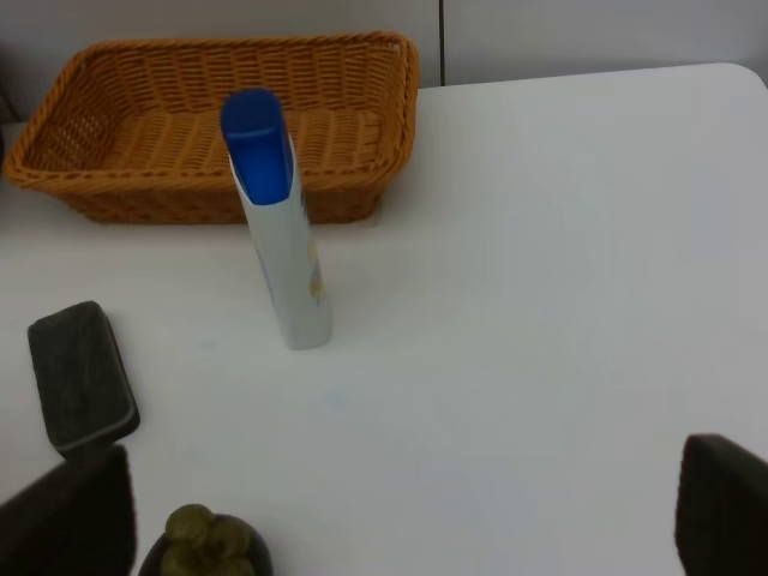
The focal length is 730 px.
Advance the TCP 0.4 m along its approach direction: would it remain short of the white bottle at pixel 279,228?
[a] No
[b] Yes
a
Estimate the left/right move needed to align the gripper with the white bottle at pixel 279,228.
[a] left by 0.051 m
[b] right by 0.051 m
a
